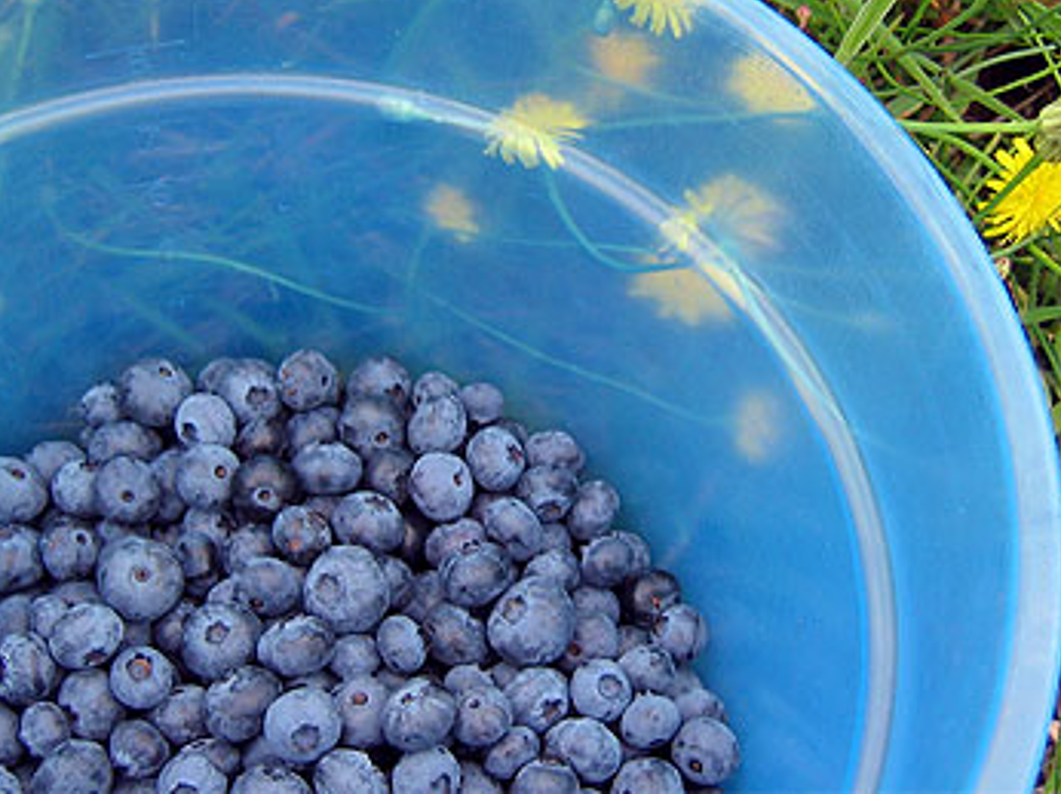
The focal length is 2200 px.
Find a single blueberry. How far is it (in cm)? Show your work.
Pixel: (348, 590)
Opposite edges: (326, 550), (369, 629)
Apparent size = sqrt((369 - 326)**2 + (629 - 550)**2) = 90 px
Actual size ~ 1.7 cm
Distance from the camera = focal length * actual size / apparent size = 2200 * 1.7 / 90 = 41.6 cm
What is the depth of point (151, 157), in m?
0.431
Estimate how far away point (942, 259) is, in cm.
38.1
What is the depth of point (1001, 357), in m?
0.373
